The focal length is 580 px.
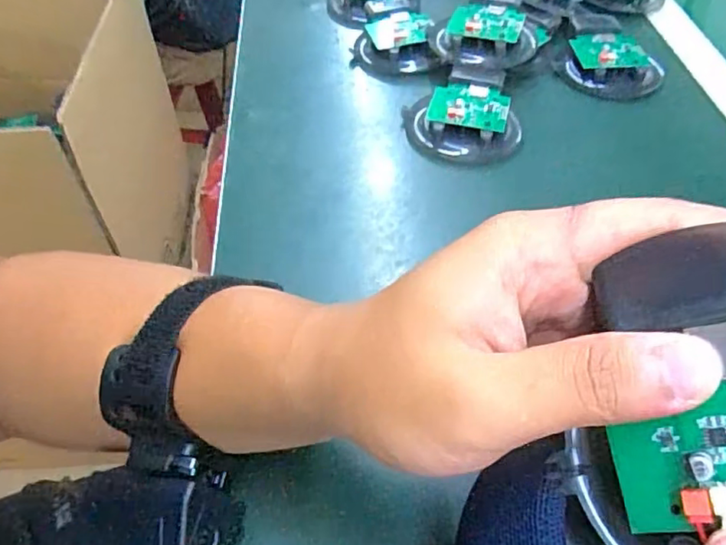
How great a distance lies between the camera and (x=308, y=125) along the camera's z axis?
0.48m

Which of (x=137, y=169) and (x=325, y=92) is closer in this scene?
(x=325, y=92)

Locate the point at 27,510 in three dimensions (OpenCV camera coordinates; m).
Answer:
(-0.231, 0.164, 0.411)

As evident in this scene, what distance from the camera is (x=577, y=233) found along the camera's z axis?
0.16 metres

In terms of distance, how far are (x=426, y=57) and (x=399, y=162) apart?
0.13 m

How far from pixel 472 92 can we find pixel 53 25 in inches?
27.14

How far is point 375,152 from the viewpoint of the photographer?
0.45m

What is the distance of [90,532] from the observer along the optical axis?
0.40 metres

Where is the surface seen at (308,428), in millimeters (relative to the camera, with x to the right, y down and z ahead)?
(-20, 58, 217)

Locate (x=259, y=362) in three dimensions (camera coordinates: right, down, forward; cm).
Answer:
(-3.9, 3.4, 22.0)

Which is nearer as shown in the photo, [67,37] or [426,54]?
[426,54]

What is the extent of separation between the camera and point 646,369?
0.490 ft

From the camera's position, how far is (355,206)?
1.342 feet

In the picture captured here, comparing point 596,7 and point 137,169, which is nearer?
point 596,7

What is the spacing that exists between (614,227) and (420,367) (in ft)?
0.22

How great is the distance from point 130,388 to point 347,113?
31.1 centimetres

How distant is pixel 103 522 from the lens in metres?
0.40

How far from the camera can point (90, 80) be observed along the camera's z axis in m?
0.95

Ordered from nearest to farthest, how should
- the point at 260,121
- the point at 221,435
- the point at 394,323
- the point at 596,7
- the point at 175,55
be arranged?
the point at 394,323
the point at 221,435
the point at 260,121
the point at 596,7
the point at 175,55

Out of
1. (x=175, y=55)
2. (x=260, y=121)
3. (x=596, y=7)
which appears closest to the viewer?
(x=260, y=121)

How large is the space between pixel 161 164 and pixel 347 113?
2.216ft

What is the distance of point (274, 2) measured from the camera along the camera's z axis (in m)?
0.64

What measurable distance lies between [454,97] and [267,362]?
0.33 metres
